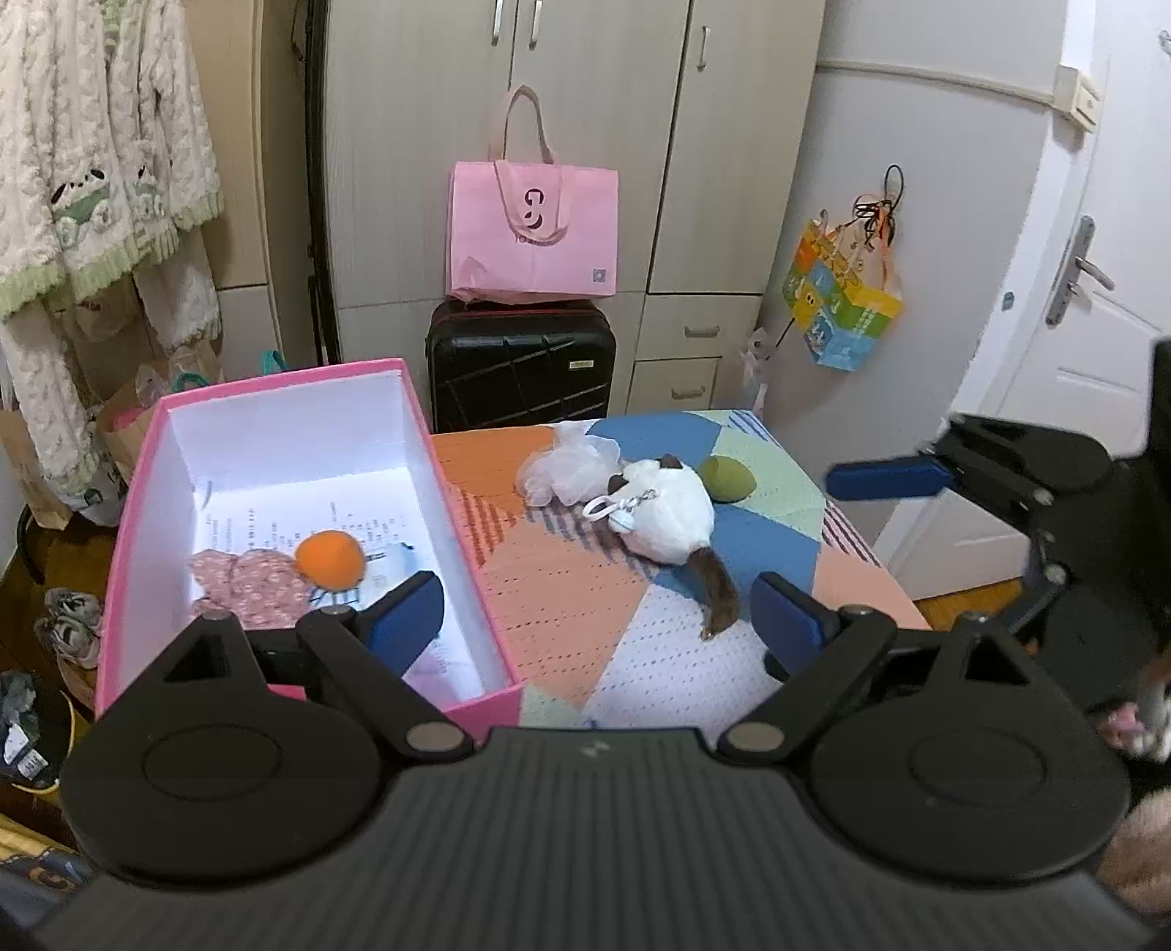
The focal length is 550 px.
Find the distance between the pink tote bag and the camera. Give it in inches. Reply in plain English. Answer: It's about 37.1 in away.
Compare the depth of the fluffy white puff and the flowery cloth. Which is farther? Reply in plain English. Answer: The fluffy white puff is further.
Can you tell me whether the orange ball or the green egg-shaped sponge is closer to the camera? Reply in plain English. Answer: The orange ball, it seems.
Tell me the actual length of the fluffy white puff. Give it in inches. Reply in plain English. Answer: Estimated 3.1 in.
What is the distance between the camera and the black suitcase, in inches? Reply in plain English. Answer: About 39.0 in from the camera.
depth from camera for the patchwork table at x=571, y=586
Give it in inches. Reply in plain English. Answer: About 15.4 in from the camera.
